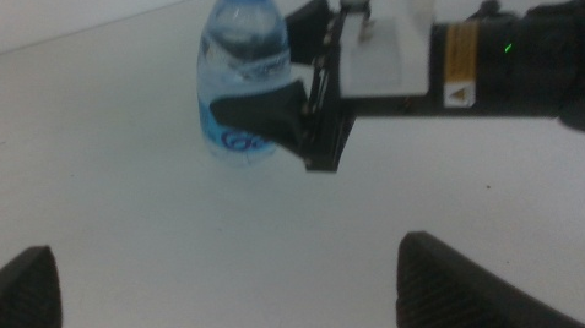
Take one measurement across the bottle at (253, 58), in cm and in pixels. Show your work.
Actual span ≈ 6.0 cm
Endpoints: (199, 58), (288, 58)
Span in the image = 288 - 199 = 89 px
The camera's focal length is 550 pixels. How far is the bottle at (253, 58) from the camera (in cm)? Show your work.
Distance from the camera = focal length × actual span / span in the image = 550 × 6.0 / 89 = 37.1 cm
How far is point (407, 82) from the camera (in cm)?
30.0
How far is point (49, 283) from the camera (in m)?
0.11
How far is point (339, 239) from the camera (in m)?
0.42
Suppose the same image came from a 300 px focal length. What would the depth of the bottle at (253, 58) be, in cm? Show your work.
Distance from the camera = focal length × actual span / span in the image = 300 × 6.0 / 89 = 20.2 cm
